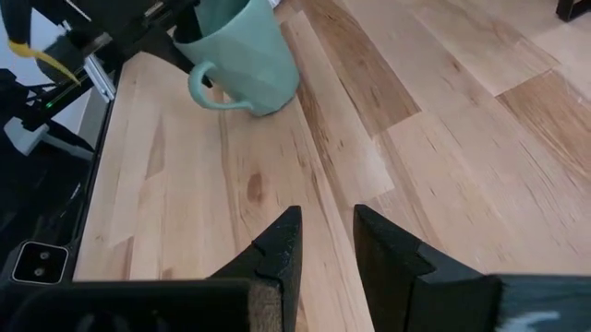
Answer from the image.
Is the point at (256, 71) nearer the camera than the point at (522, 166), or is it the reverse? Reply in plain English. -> Of the point at (522, 166) and the point at (256, 71), the one nearer the lens is the point at (522, 166).
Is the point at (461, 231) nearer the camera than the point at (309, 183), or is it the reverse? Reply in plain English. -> Of the point at (309, 183) and the point at (461, 231), the one nearer the lens is the point at (461, 231).
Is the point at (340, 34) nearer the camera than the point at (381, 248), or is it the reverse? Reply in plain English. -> Of the point at (381, 248) and the point at (340, 34), the one nearer the lens is the point at (381, 248).
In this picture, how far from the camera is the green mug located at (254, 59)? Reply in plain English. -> The camera's distance to the green mug located at (254, 59) comes out to 260mm.
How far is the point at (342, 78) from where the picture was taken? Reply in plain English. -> The z-distance from the camera to the point at (342, 78) is 287mm.
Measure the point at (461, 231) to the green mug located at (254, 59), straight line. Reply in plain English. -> The point at (461, 231) and the green mug located at (254, 59) are 206mm apart.
